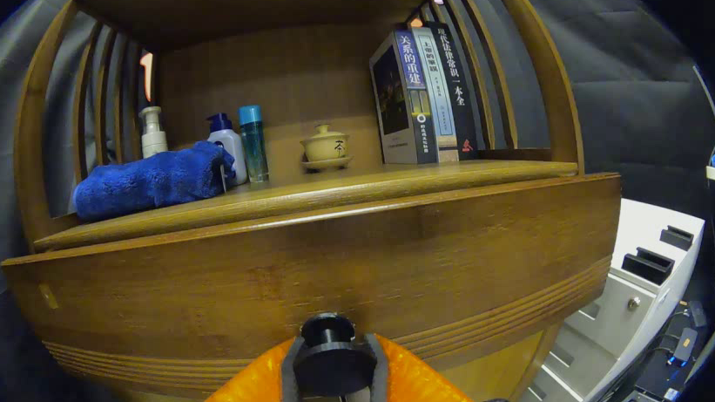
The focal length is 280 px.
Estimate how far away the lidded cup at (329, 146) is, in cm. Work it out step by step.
True size ≈ 7.7 cm
Edges: (303, 149), (348, 144)
Apparent size = sqrt((348 - 303)^2 + (149 - 144)^2) = 45 px
Depth = focal length * true size / apparent size = 280 * 7.7 / 45 = 47.9 cm
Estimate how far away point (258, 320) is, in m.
0.150
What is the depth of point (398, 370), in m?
0.102
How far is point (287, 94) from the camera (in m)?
0.501
